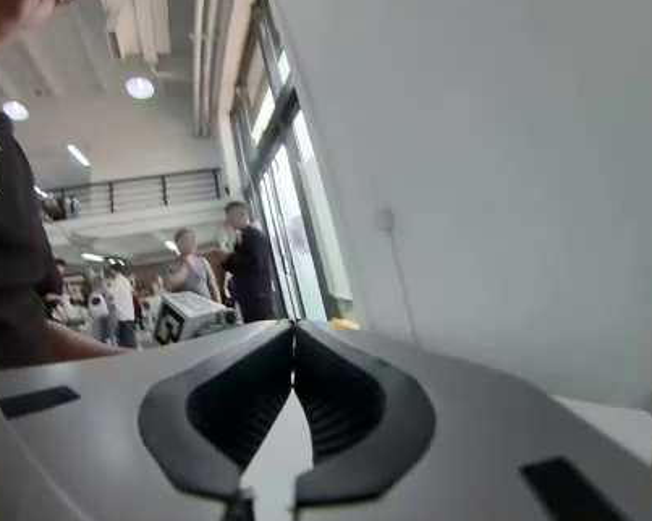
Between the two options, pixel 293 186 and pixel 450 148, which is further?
pixel 293 186

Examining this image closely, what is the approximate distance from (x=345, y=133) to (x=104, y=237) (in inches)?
215.19

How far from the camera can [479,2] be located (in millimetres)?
360

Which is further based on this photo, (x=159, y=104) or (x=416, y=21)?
(x=159, y=104)

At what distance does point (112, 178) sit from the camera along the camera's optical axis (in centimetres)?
384.7

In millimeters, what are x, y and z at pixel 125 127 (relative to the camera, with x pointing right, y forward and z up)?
(-4450, 3770, 2758)

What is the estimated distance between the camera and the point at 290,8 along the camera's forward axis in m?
1.03

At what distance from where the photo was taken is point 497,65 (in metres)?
0.42

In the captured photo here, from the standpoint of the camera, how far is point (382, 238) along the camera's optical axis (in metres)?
1.01

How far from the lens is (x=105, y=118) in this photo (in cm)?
349.4

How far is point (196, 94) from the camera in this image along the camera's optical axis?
139.08 inches

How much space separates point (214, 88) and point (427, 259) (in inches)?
188.86

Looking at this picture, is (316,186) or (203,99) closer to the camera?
(316,186)

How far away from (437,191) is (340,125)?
1.917 ft

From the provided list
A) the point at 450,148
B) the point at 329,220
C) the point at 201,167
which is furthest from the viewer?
the point at 201,167

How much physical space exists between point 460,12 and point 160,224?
17.784 ft

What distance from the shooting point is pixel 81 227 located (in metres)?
3.59

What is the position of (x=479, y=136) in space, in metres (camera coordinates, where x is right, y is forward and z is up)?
(0.416, 0.546, 0.298)

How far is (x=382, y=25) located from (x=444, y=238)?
78.2 cm

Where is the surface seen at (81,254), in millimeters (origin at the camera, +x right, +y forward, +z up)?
(-5519, 4081, -220)

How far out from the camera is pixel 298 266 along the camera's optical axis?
8.900ft

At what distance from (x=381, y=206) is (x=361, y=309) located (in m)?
0.55

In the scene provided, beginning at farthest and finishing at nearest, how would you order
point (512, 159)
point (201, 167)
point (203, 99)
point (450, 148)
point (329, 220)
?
1. point (201, 167)
2. point (203, 99)
3. point (329, 220)
4. point (450, 148)
5. point (512, 159)
